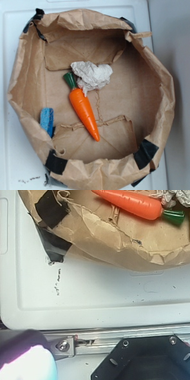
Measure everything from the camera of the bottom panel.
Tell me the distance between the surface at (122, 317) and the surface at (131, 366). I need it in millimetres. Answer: 61 mm
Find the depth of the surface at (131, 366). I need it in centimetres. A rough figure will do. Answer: 25 cm
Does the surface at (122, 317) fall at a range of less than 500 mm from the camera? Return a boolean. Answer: true
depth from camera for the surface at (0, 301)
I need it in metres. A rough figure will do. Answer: 0.31 m
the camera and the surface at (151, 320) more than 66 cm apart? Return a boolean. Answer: false
